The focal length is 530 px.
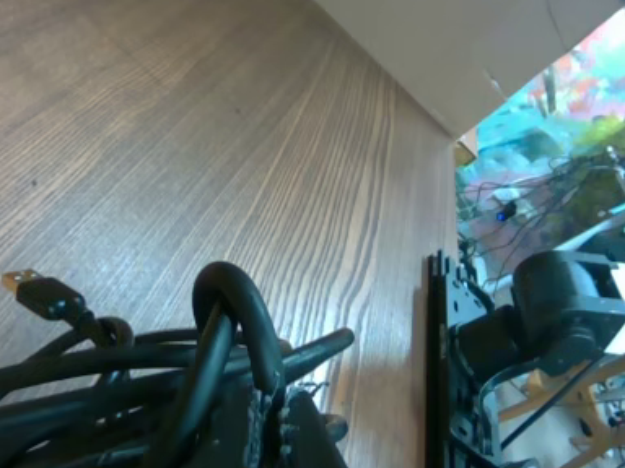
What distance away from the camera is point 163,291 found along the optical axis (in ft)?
1.145

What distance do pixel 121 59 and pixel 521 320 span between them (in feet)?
1.358

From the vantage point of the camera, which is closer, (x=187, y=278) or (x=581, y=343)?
(x=187, y=278)

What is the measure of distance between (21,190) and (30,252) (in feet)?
0.145

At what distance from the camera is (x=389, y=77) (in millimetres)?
897

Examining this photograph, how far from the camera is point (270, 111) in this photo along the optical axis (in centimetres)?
57.0

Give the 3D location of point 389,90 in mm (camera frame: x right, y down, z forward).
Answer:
(124, -233, 862)

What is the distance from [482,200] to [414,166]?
1822 millimetres

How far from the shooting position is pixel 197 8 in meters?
0.581

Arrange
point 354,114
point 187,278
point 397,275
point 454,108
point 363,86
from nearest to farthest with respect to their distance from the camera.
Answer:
point 187,278 < point 397,275 < point 354,114 < point 363,86 < point 454,108

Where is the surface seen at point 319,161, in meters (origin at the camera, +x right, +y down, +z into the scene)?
(0.007, -0.080, 0.581)

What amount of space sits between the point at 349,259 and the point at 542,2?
54.3cm

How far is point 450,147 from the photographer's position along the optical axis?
0.912 meters

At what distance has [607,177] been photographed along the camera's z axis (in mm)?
2252

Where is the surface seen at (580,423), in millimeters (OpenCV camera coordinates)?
(1091, 775, 2237)

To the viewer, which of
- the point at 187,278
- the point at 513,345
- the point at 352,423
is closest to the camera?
the point at 187,278

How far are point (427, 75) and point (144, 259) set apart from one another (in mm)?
682

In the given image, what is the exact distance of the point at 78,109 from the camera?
380mm

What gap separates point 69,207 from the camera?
33.1 centimetres

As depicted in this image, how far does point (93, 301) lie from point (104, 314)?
0.010 metres

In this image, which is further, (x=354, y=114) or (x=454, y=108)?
(x=454, y=108)

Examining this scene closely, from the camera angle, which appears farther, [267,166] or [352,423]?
[267,166]

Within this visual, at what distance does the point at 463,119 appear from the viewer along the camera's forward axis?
3.049 feet
